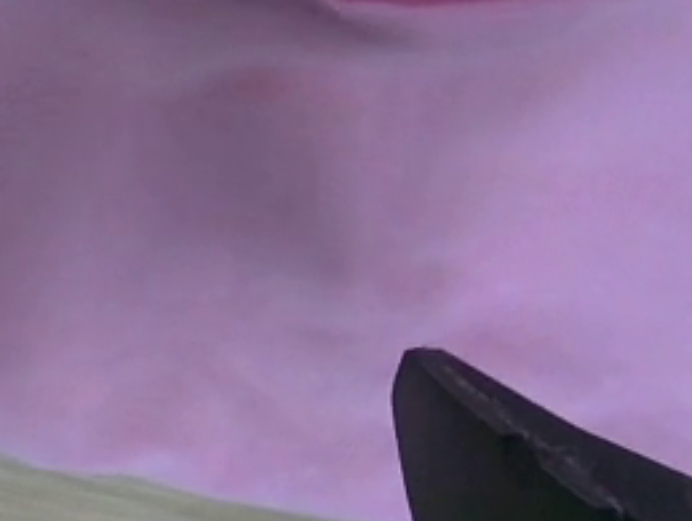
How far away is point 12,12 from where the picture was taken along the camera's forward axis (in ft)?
0.462

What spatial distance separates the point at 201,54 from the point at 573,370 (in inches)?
3.78

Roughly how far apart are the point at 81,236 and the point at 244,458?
58 millimetres

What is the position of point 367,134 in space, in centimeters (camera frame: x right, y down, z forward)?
(0.3, -2.0, 16.7)

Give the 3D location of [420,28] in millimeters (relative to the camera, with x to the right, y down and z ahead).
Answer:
(11, -35, 160)

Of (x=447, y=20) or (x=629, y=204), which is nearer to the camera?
(x=447, y=20)

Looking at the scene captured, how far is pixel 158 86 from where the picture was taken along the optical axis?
0.153 meters

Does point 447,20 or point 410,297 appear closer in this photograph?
point 447,20

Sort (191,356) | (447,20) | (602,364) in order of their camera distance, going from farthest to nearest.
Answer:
1. (602,364)
2. (191,356)
3. (447,20)

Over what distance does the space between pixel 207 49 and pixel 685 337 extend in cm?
10.8

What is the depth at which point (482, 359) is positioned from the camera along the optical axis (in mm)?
199

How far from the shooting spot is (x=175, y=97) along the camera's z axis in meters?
0.155

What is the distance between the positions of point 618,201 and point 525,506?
0.089m

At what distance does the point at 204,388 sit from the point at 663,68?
0.091 metres

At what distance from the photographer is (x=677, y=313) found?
0.668 ft

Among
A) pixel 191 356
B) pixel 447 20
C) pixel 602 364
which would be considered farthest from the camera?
pixel 602 364

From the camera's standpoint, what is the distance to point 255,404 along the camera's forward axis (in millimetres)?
191

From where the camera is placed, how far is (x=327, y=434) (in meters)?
0.200

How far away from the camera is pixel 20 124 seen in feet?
0.493

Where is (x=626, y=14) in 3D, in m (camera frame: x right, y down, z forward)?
(0.042, -0.037, 0.168)

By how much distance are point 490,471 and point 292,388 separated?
0.078 m

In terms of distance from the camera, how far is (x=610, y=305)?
0.199m

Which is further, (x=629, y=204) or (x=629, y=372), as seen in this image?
(x=629, y=372)
